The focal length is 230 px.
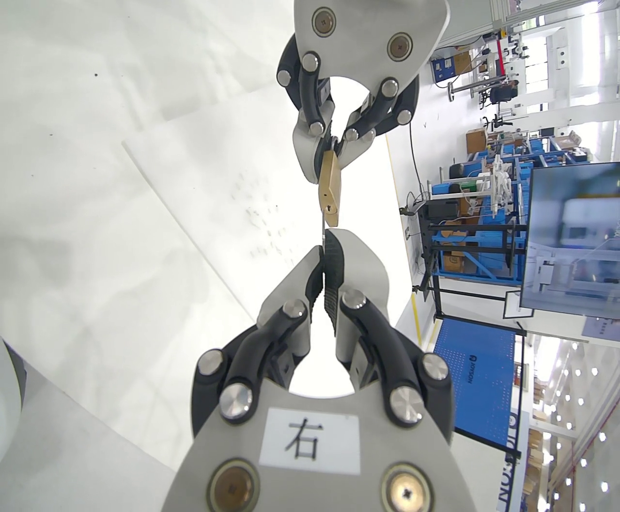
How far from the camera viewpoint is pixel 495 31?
215.2 cm

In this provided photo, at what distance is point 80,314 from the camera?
0.519 ft

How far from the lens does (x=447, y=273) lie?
110.82 inches

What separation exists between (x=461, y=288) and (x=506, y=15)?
114.86 inches

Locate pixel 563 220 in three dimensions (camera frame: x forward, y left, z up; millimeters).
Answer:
(1671, -1936, 204)

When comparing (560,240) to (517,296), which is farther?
(517,296)

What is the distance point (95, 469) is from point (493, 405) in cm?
314.5

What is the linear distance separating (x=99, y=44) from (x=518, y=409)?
3.346 meters

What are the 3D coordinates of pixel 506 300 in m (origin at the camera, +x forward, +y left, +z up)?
(2.269, -1.962, -0.544)

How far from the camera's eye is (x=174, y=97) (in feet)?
0.625

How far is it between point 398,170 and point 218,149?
237.5 centimetres

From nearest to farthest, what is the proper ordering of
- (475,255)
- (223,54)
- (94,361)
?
1. (94,361)
2. (223,54)
3. (475,255)

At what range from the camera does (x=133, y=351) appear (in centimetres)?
18.6

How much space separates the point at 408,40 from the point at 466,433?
3.094 m

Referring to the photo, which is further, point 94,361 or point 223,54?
point 223,54

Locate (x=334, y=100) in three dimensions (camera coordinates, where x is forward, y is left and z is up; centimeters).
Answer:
(34.4, -3.4, 22.0)

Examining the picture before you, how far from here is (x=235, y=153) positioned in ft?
0.774

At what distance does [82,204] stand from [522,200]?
4361mm

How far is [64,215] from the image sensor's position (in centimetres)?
14.8

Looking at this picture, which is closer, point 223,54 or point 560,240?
point 223,54

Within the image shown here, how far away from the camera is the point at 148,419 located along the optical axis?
0.196 metres

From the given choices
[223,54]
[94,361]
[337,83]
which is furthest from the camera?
[337,83]

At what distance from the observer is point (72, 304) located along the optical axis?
155 mm
